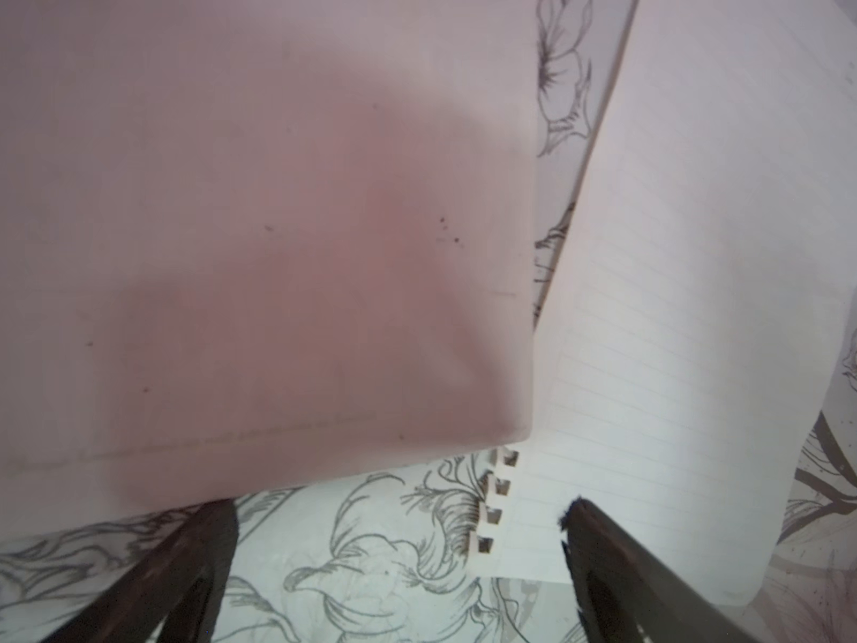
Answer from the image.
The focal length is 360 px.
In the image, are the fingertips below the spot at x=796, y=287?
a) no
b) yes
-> b)
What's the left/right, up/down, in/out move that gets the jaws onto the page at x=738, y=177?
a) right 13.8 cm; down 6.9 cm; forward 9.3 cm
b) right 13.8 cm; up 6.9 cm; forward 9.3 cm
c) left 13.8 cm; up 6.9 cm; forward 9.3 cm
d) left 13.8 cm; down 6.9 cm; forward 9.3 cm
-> b)
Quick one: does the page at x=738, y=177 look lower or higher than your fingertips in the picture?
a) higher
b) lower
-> a)
